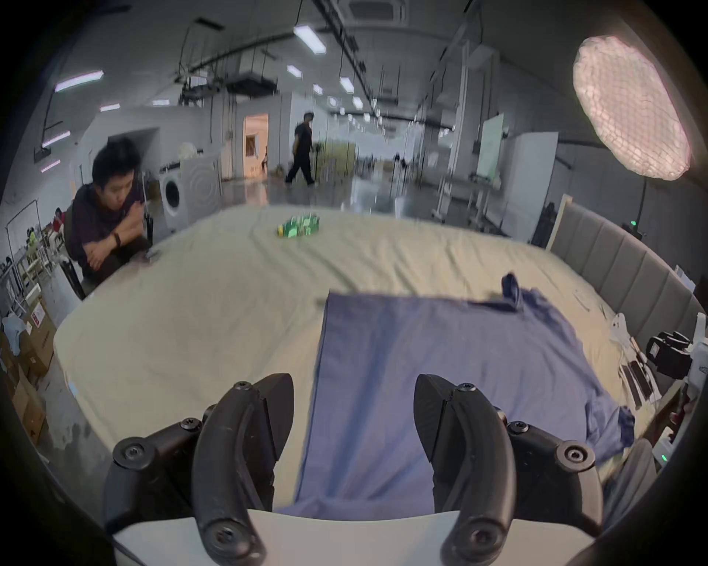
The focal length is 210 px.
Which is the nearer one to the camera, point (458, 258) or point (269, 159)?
point (458, 258)

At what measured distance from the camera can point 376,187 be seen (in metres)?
5.076

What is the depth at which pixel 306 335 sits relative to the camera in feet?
1.103

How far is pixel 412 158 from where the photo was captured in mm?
5781

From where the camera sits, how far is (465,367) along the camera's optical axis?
0.297m

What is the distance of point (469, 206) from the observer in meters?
4.127

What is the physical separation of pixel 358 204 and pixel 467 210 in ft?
8.394

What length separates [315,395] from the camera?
0.818 ft

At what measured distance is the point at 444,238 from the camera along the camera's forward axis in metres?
0.807

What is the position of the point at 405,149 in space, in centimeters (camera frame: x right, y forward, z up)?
(164.1, 568.7, 428.8)

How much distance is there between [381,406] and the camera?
0.242 meters

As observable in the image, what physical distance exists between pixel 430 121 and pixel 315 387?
7604 millimetres

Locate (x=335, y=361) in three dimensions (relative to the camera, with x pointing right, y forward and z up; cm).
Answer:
(-2.8, 29.7, -11.5)

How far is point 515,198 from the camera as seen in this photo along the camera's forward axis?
2536 millimetres

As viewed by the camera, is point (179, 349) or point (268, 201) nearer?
point (179, 349)

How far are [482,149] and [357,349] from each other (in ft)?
15.955

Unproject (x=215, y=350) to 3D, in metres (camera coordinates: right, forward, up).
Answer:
(-0.225, 0.282, -0.108)

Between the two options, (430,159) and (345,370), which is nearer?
(345,370)

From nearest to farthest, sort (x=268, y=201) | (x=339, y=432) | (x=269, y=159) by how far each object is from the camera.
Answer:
(x=339, y=432) → (x=268, y=201) → (x=269, y=159)

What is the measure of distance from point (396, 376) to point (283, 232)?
589 mm

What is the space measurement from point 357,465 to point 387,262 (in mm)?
480

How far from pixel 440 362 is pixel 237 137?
8.157m

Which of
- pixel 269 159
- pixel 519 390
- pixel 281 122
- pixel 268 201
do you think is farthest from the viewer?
pixel 269 159
